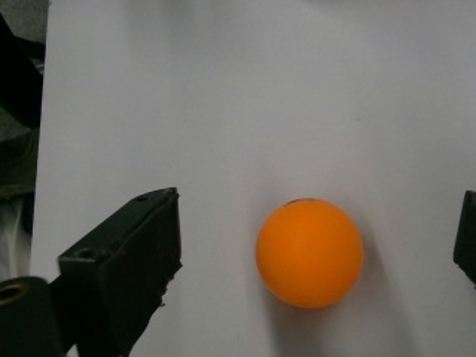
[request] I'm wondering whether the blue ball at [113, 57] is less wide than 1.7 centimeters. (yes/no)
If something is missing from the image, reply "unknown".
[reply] unknown
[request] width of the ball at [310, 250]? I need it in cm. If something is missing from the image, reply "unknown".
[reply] Around 3.9 centimeters across.
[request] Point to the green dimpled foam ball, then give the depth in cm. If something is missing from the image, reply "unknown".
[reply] unknown
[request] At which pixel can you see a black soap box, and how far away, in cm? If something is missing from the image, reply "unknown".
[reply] unknown
